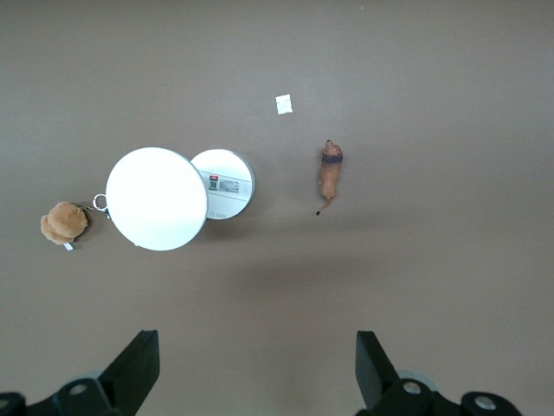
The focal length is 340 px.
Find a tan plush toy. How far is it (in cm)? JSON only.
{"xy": [64, 223], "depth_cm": 57.8}
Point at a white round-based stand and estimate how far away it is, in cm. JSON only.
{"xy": [228, 177], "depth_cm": 56.0}
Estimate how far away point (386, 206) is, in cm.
58.5
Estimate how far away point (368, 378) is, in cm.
12.8
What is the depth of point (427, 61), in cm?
54.0
